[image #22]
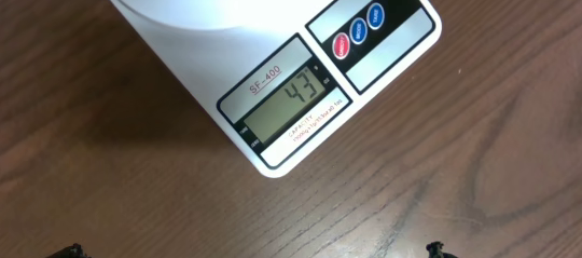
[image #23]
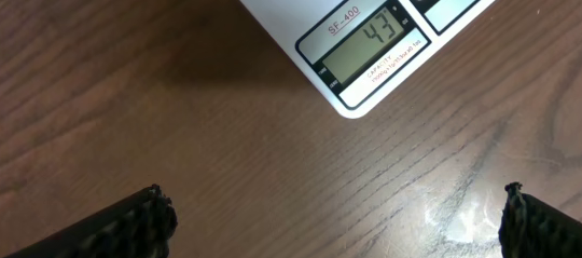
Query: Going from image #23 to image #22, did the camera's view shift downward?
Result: no
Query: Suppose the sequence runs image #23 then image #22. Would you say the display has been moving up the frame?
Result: no
